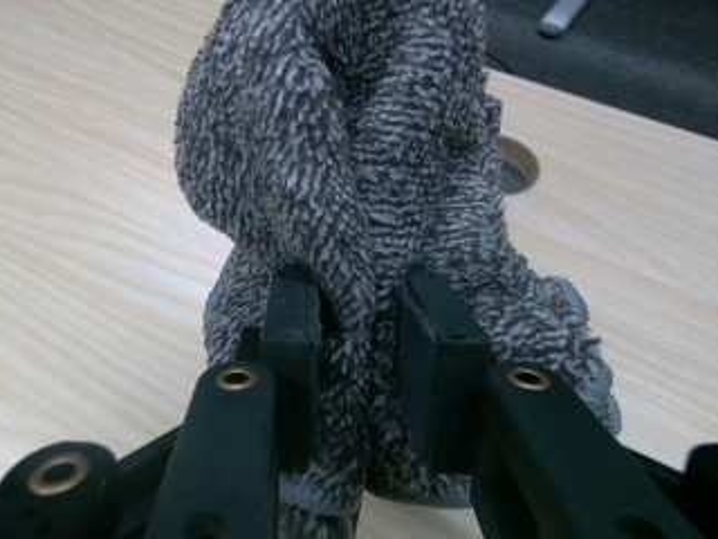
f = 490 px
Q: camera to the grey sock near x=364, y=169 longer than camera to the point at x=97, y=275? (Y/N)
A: N
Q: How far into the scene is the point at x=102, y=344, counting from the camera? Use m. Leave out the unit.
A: 0.22
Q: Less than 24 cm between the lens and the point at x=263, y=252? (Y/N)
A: Y
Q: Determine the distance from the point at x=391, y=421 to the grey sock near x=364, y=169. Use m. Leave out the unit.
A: 0.05
